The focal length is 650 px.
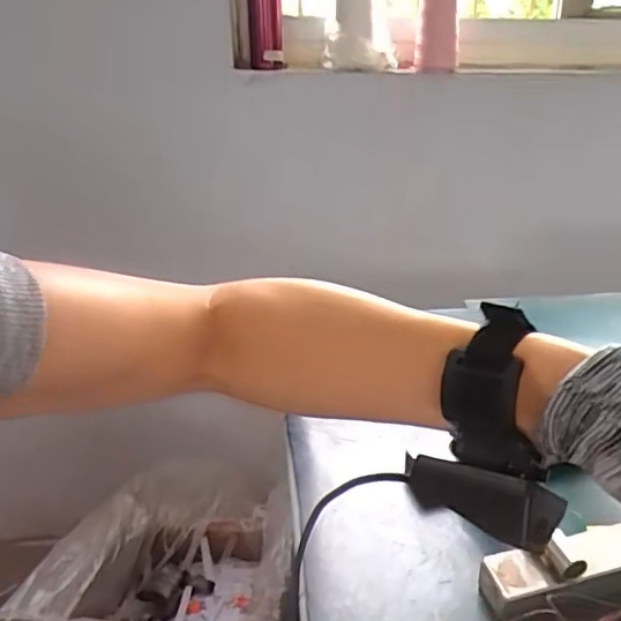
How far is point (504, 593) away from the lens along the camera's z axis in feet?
1.34

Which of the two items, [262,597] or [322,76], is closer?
[262,597]

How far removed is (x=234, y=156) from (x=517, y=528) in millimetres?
1502

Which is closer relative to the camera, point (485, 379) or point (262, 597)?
point (485, 379)

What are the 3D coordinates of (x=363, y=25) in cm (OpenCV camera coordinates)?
(8.4, -43.8, 102.7)

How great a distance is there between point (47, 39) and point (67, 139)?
242mm

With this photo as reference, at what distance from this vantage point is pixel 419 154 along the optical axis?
50.68 inches

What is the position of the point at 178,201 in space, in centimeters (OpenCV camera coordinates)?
(-34.7, -28.7, 178.2)

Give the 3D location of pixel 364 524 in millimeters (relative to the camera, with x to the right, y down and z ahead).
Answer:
(43, 173, 510)

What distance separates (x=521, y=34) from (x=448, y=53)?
0.18 meters

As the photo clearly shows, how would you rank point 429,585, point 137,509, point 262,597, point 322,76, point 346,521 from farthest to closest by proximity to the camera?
point 322,76 > point 137,509 > point 262,597 > point 346,521 > point 429,585

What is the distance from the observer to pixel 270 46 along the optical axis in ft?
3.49

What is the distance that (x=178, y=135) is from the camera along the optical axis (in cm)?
169.6

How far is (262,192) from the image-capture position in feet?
5.42

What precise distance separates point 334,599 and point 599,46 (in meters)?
1.10

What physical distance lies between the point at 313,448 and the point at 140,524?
49.0 centimetres

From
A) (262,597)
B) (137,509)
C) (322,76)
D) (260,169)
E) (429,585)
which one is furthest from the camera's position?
(260,169)

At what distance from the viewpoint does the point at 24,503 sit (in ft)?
4.63

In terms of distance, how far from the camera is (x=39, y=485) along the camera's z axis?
4.661ft

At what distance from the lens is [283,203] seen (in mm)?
1641

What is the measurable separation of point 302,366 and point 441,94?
910 mm

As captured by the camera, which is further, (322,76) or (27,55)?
(27,55)

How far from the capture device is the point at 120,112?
1.72 meters
